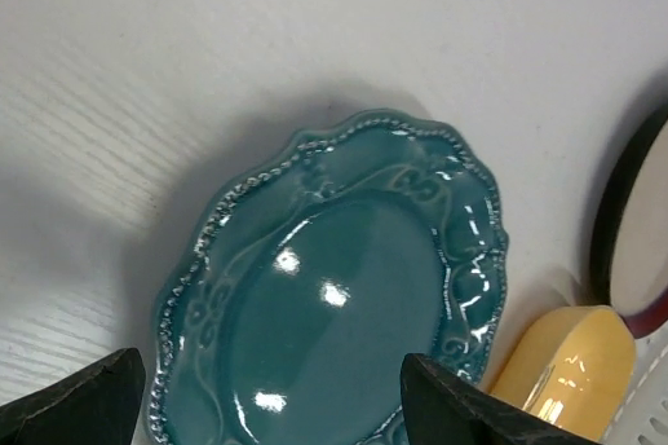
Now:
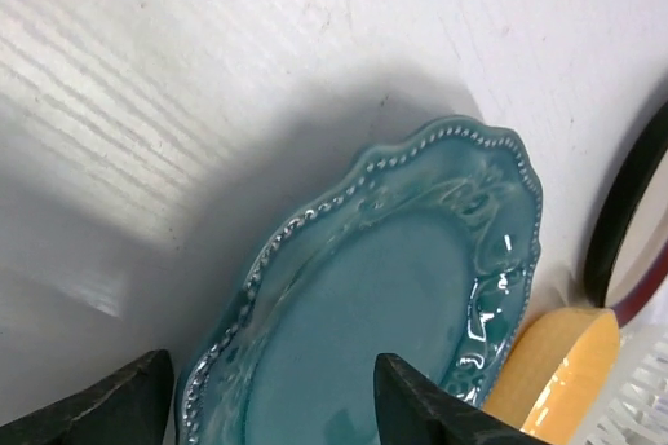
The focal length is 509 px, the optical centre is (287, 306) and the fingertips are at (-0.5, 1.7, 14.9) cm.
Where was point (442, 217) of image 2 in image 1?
[398, 203]
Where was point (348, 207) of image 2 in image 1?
[288, 179]
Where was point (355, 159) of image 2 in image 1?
[290, 140]
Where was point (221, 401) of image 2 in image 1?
[190, 333]
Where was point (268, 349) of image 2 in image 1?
[238, 302]
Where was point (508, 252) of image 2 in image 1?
[475, 239]
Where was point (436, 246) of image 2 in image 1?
[398, 230]
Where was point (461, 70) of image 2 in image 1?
[405, 81]
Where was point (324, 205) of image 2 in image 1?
[264, 174]
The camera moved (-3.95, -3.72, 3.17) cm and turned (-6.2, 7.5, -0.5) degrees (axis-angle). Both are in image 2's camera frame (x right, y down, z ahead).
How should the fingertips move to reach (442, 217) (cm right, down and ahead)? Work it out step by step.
In image 1: (398, 203)
Lens distortion: small
Corrected for the turn = (398, 203) rotated by (6.2, -7.5, 0.5) degrees = (333, 147)
Disparity in x = 333 - 442 = -109 px
Pixels from centre = 333 - 287 = 46 px
Depth = (focal length × move right - pixels from centre × move ahead) / disparity = (509 × (-3.95) - 46 × 3.17) / (-109) = (-2010.55 - 145.82) / (-109) = -2156.37 / (-109) = 19.8 cm
Right of the camera = (x - centre x) × depth / focal length = (442 - 287) × 19.8 / 509 = 6.0 cm
Down from the camera = (y - centre y) × depth / focal length = (217 - 306) × 19.8 / 509 = -3.5 cm
From the fingertips = (right, down, depth) - fingertips = (6.0, -3.5, 19.8) - (-0.5, 1.7, 14.9) = (6.5, -5.2, 4.9) cm
Between the fingers? no
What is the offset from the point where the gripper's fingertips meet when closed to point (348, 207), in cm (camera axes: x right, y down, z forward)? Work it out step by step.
In image 1: (288, 179)
Lens distortion: small
Corrected for the turn = (288, 179) rotated by (6.2, -7.5, 0.5) degrees = (221, 117)
Disparity in x = 221 - 348 = -127 px
Pixels from centre = 221 - 287 = -66 px
Depth = (focal length × move right - pixels from centre × move ahead) / disparity = (509 × (-3.95) - (-66) × 3.17) / (-127) = (-2010.55 - (-209.22)) / (-127) = -1801.33 / (-127) = 14.2 cm
Right of the camera = (x - centre x) × depth / focal length = (348 - 287) × 14.2 / 509 = 1.7 cm
Down from the camera = (y - centre y) × depth / focal length = (207 - 306) × 14.2 / 509 = -2.8 cm
From the fingertips = (right, down, depth) - fingertips = (1.7, -2.8, 14.2) - (-0.5, 1.7, 14.9) = (2.2, -4.5, -0.7) cm
Between the fingers? no
